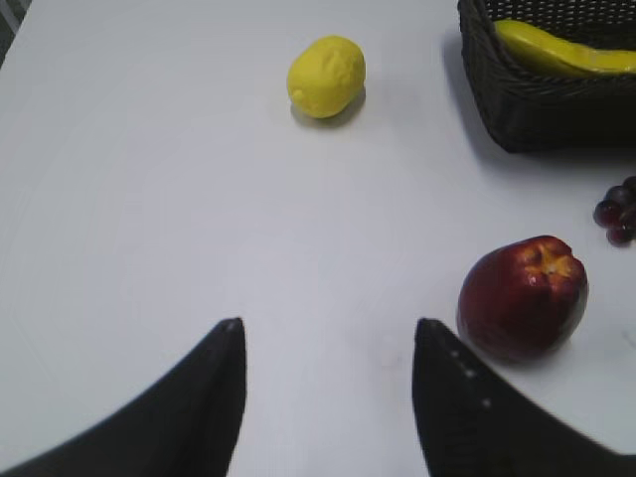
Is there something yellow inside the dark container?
Yes, there is.
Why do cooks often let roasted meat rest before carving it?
Resting helps the meat hold on to its juices when it is cut.
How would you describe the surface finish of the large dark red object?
It looks smooth and glossy, with shiny highlights.
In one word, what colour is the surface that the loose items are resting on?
White
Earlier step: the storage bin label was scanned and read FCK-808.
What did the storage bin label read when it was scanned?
FCK-808
Distance of the spot at (428, 36) relative to the basket at pixel (537, 104)?
194 millimeters
